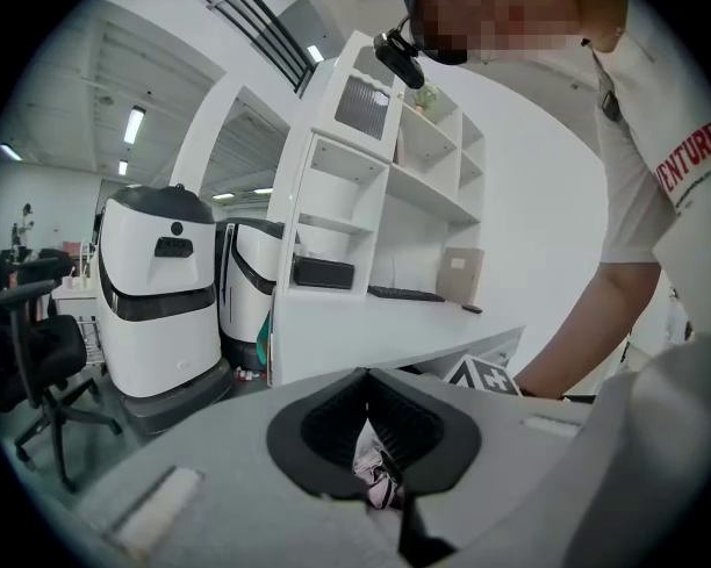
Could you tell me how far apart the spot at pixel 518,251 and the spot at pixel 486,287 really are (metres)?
0.260
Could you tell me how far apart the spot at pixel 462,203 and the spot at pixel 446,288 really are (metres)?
0.566
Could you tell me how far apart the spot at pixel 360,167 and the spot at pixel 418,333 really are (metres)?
0.614
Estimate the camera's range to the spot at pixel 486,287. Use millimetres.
829
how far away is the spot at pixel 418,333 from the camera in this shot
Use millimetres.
363
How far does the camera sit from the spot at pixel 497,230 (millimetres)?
780
